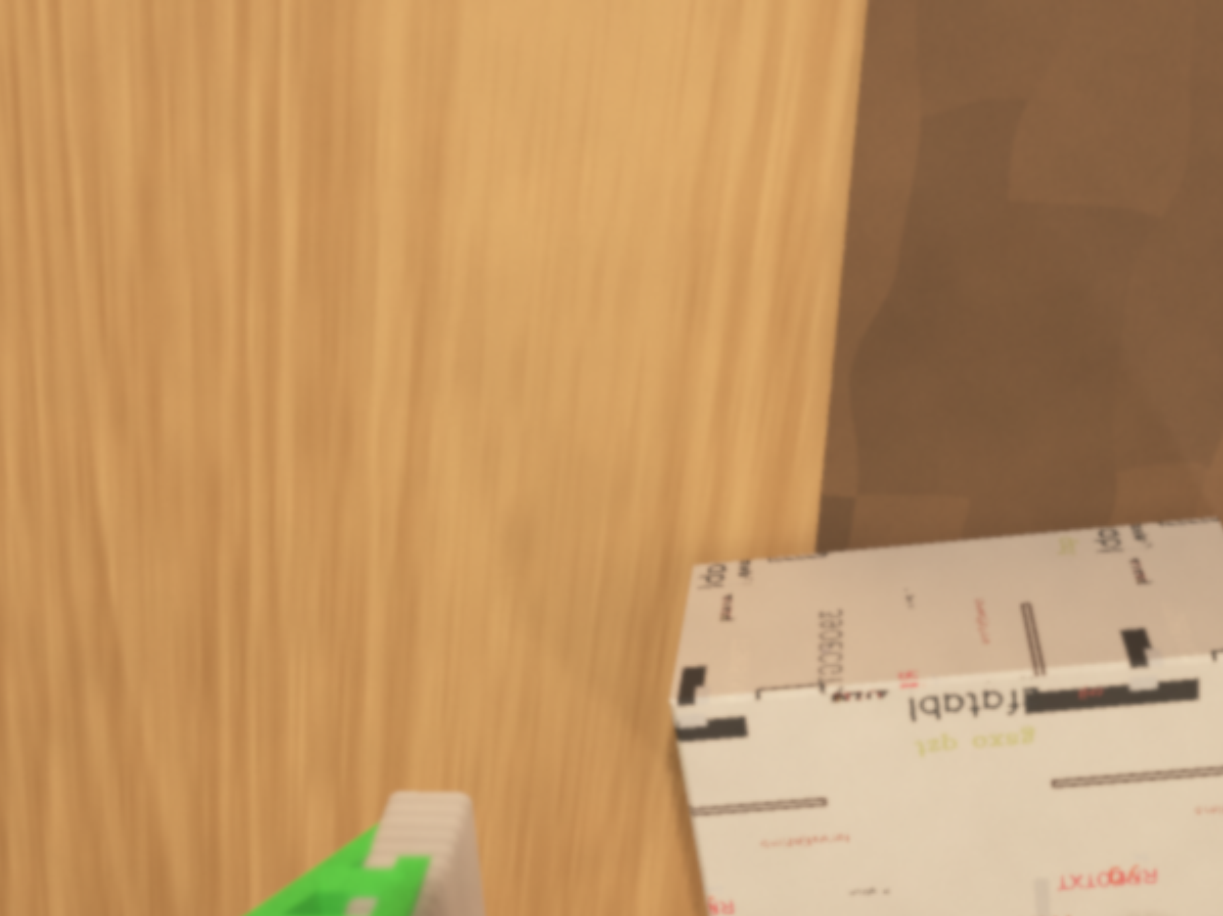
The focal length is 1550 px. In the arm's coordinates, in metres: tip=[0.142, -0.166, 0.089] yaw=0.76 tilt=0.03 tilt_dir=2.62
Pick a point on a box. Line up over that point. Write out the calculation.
Box: pixel (984, 759)
Where the gripper would land: (883, 387)
Gap right in the image ≈ 0.015 m
Gap up in the image ≈ -0.043 m
Image right, in the arm's axes = (cos(yaw), sin(yaw)) = (cos(0.76), sin(0.76)) = (0.725, 0.689)
Image up, in the arm's axes = (-sin(yaw), cos(yaw)) = (-0.689, 0.725)
Move = gap right * image right + gap up * image up = 0.015 * (0.725, 0.689) + (-0.043) * (-0.689, 0.725) = (0.041, -0.021) m
Target = tip + move = (0.142, -0.166) + (0.041, -0.021) = (0.183, -0.187) m
Distance to move = sqrt(0.041^2 + (-0.021)^2) = 0.046 m
Already lined up (within 0.02 m)? 0.046 >= 0.02, so no
